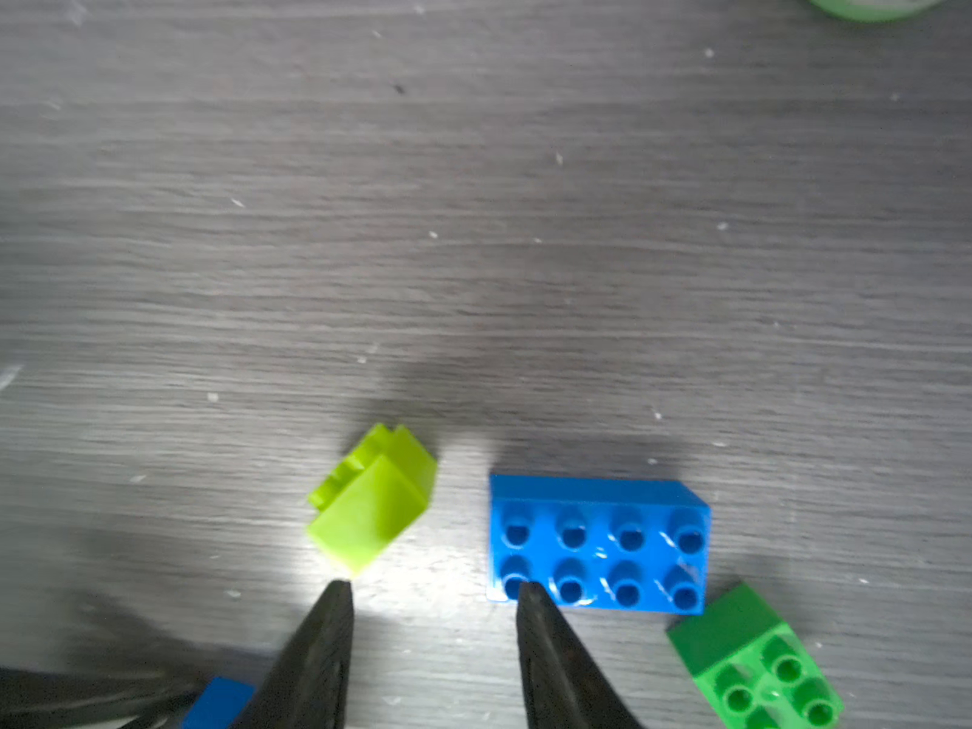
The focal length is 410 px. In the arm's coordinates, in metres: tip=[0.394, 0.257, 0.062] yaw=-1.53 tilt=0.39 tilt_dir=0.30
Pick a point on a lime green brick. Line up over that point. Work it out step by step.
Lime green brick: at (375, 492)
Going straight down, the gripper lands at: (464, 510)
Offset right in the picture: about -0.023 m
Offset up in the picture: about 0.015 m
Picture right, in the arm's axes = (cos(yaw), sin(yaw)) = (cos(-1.53), sin(-1.53)) = (0.041, -0.999)
Picture up, in the arm's axes = (-sin(yaw), cos(yaw)) = (0.999, 0.041)
Move = offset right * picture right + offset up * picture up = -0.023 * (0.041, -0.999) + 0.015 * (0.999, 0.041) = (0.014, 0.024) m
Goal = tip + move = (0.394, 0.257) + (0.014, 0.024) = (0.408, 0.281) m
Length of the move = sqrt(0.014^2 + 0.024^2) = 0.028 m
Lined up before moving (within 0.02 m)? 0.028 >= 0.02, so no
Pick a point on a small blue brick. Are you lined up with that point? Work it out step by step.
Small blue brick: at (605, 540)
Going straight down, the gripper lands at: (464, 510)
Offset right in the picture: about 0.043 m
Offset up in the picture: about 0.001 m
Picture right, in the arm's axes = (cos(yaw), sin(yaw)) = (cos(-1.53), sin(-1.53)) = (0.041, -0.999)
Picture up, in the arm's axes = (-sin(yaw), cos(yaw)) = (0.999, 0.041)
Move = offset right * picture right + offset up * picture up = 0.043 * (0.041, -0.999) + 0.001 * (0.999, 0.041) = (0.003, -0.043) m
Goal = tip + move = (0.394, 0.257) + (0.003, -0.043) = (0.397, 0.214) m
Length of the move = sqrt(0.003^2 + (-0.043)^2) = 0.043 m
Lined up (within 0.02 m)? 0.043 >= 0.02, so no
